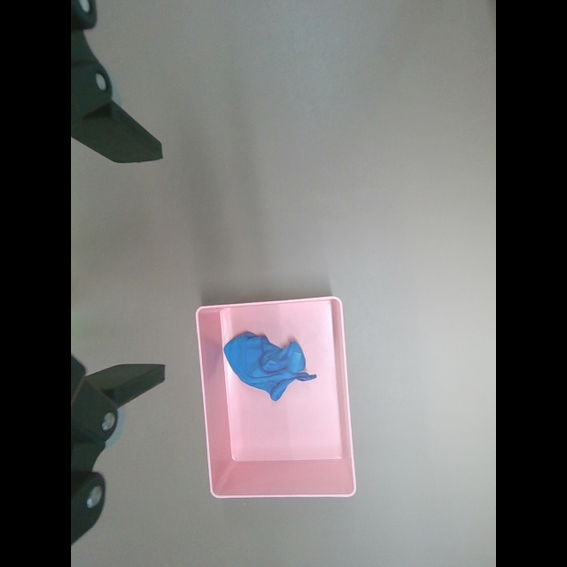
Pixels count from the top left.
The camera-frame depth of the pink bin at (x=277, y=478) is 59.9 centimeters.
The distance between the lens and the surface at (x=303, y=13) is 64.1 centimeters.
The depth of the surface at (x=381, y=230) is 62.4 centimeters.
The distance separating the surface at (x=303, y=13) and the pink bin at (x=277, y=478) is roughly 85.5 centimeters.
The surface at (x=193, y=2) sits 66.8 centimeters from the camera.
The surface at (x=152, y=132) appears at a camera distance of 68.0 centimeters.
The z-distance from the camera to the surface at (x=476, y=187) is 60.2 centimeters.
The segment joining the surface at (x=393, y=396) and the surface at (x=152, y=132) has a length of 69.0 centimeters.
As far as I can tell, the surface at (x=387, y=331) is 62.3 centimeters from the camera.
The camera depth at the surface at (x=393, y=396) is 62.2 centimeters.
